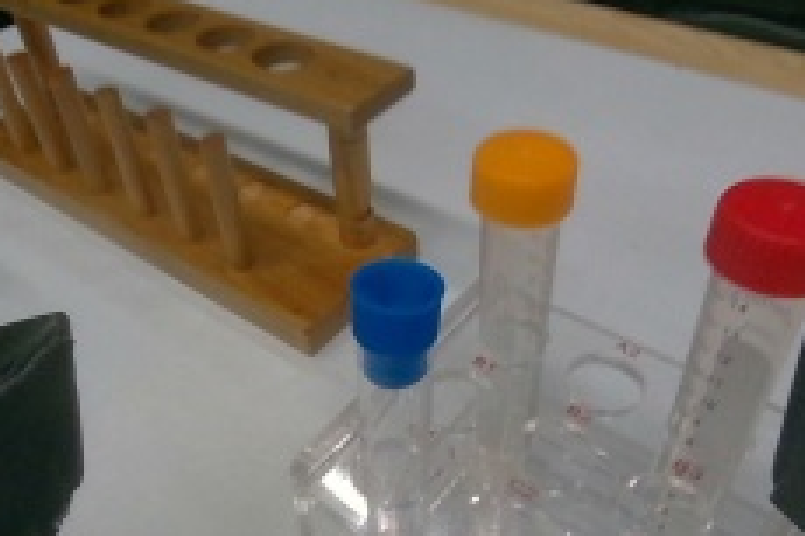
### With x increasing rightward in the image, would sorting the list [the red cap seen at column 778, row 236, the blue cap seen at column 393, row 285] by ascending x leave it unchanged?
no

### To get the red cap seen at column 778, row 236 out of the picture by the shortest sideways route, do I slide it left or right?
right

